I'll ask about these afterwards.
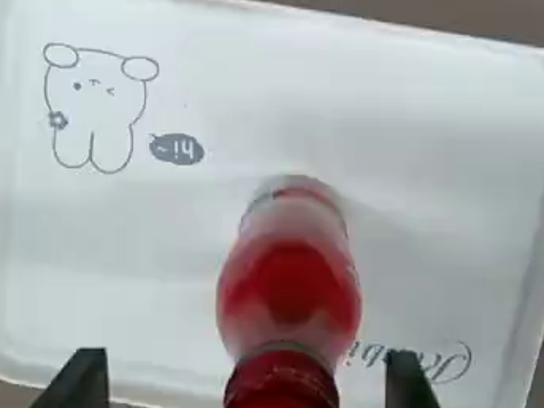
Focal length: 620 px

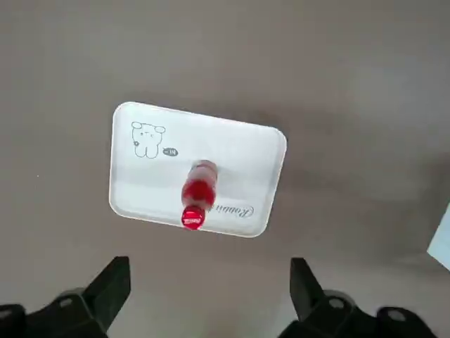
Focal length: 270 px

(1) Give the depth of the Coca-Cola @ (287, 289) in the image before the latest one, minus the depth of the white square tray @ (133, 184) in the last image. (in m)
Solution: -0.329
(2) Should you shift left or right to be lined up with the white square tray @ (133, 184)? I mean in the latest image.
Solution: left
